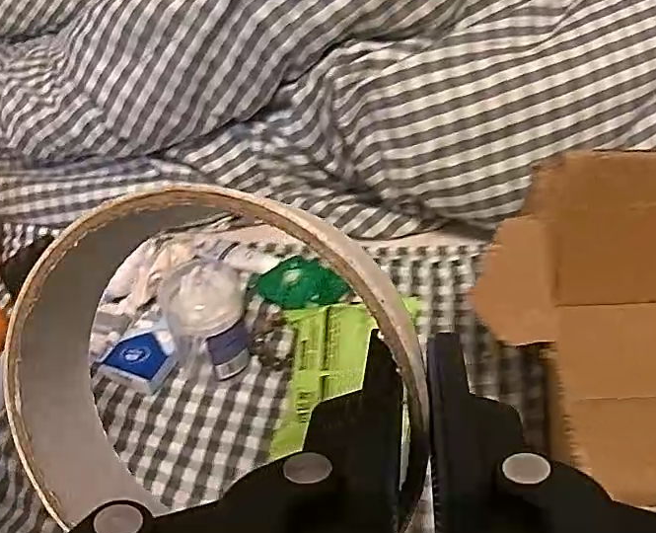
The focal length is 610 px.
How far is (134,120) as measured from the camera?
1.808 feet

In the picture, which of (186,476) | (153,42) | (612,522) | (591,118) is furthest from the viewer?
(153,42)

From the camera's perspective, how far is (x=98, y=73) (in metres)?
0.533

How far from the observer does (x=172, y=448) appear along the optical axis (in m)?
0.430

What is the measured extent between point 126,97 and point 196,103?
0.224ft

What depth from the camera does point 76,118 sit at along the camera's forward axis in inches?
22.12

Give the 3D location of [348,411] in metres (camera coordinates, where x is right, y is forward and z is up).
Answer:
(0.003, 0.096, -0.023)

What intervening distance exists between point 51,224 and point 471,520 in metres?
0.658

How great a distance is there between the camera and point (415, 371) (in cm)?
10.3

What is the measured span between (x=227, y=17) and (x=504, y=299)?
0.342 meters

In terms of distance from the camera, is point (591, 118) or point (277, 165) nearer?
point (591, 118)

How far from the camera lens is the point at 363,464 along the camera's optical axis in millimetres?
84

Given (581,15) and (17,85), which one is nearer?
(581,15)

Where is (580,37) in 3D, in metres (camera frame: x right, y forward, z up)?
(0.214, 0.462, 0.194)

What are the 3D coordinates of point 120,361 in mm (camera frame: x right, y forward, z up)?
(-170, 475, -80)

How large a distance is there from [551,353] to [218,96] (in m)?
0.394

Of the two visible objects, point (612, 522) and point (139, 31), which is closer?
point (612, 522)

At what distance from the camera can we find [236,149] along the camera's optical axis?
0.603 metres

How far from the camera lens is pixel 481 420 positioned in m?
0.094

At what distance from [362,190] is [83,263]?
507mm

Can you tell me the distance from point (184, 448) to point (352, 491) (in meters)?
0.379

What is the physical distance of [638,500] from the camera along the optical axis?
1.117 feet

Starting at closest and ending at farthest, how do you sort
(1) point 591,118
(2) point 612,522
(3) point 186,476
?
1. (2) point 612,522
2. (3) point 186,476
3. (1) point 591,118
